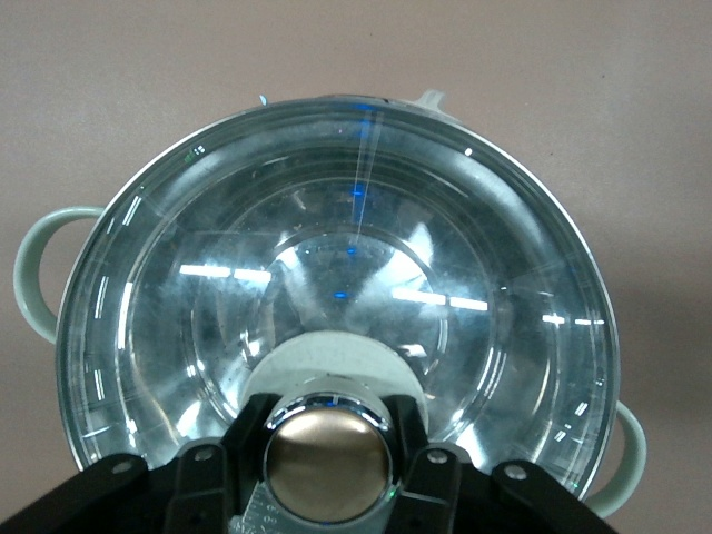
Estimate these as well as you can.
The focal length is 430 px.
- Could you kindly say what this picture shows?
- It shows a glass-lidded pot with pale green handles, with a black gripper at a bronze-topped knob in the foreground.
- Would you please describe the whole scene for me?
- A round pot with pale green side handles and a clear glass lid is seen from above against a plain brownish surface. Bright reflections of lights show on the lid. At the bottom edge, black gripper parts are positioned on either side of a round, bronze-coloured knob with a shiny rim.
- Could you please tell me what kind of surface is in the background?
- It is a plain, smooth-looking brownish-beige surface.
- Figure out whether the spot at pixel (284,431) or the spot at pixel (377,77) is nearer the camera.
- the spot at pixel (284,431)
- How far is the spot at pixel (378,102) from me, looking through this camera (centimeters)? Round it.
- Close to 17cm.
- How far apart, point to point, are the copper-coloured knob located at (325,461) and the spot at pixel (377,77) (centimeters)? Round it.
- It's about 26cm.
